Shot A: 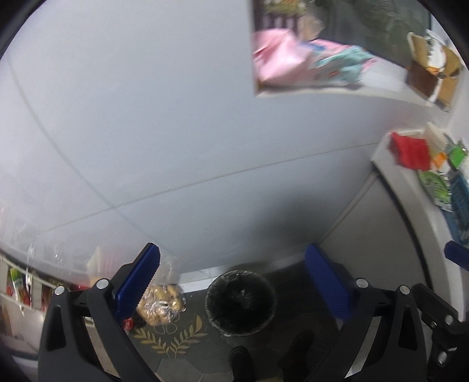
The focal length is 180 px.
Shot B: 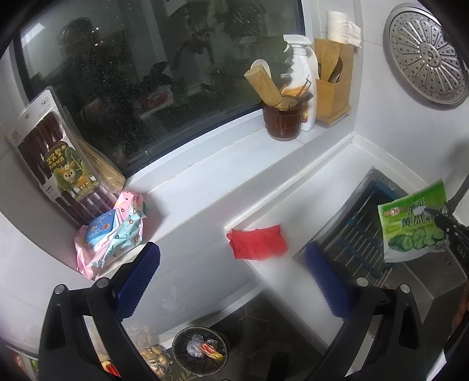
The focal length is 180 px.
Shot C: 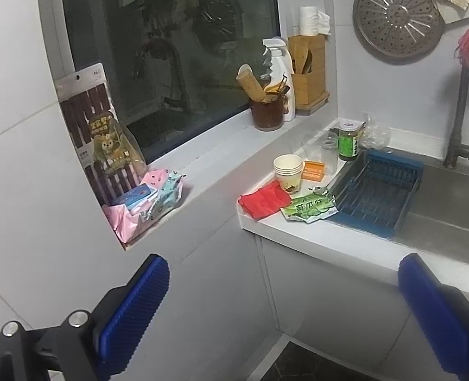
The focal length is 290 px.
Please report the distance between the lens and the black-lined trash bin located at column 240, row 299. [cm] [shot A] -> 80.0 centimetres
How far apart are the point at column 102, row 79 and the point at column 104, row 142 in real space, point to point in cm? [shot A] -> 7.6 centimetres
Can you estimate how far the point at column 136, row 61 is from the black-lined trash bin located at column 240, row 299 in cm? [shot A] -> 95.0 centimetres
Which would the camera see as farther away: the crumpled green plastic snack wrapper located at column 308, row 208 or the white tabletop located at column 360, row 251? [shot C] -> the crumpled green plastic snack wrapper
